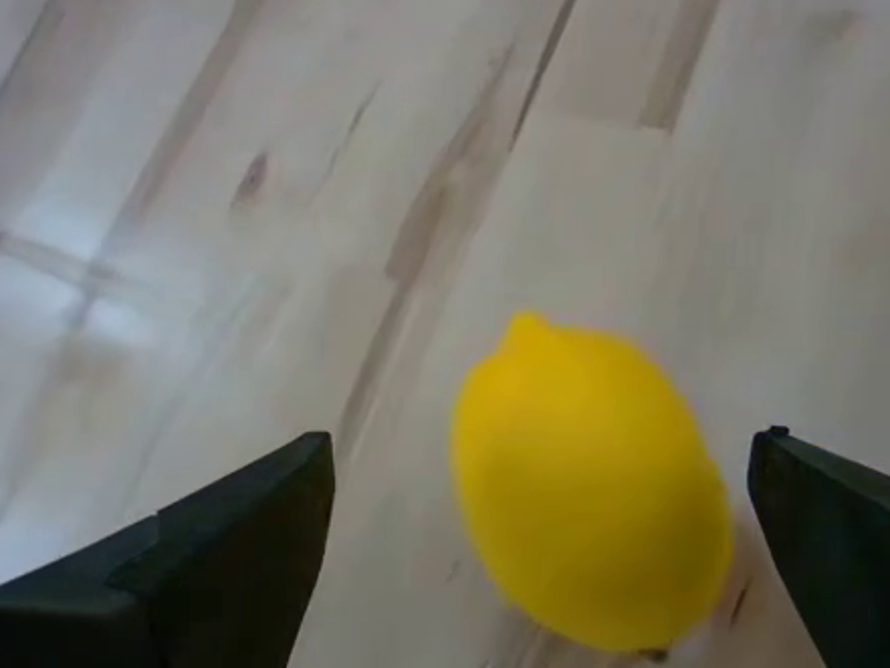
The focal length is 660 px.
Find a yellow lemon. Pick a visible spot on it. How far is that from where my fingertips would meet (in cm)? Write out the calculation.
Where the fingertips would meet: pixel (546, 460), depth: about 11.0 cm
Yellow lemon: pixel (590, 487), depth: about 11.2 cm
Forward = object depth - fingertip depth = 11.2 - 11.0 = 0.2 cm
Right of the fingertips: about 0.8 cm
Down from the fingertips: about 0.5 cm
Straight-line distance = sqrt(forward^2 + right^2 + down^2) = sqrt(0.2^2 + 0.8^2 + 0.5^2) = 1.0 cm
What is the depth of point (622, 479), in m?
0.112
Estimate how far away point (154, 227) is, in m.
0.222
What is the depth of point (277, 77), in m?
0.230
